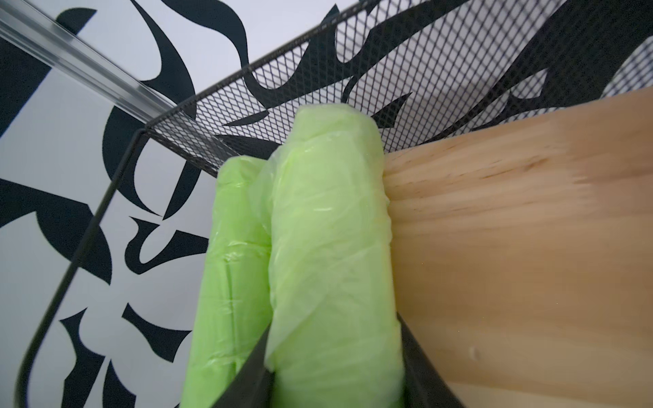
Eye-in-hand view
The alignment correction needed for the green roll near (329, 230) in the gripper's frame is 0 centimeters left and 4 centimeters up.
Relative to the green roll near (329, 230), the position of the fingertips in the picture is lower.
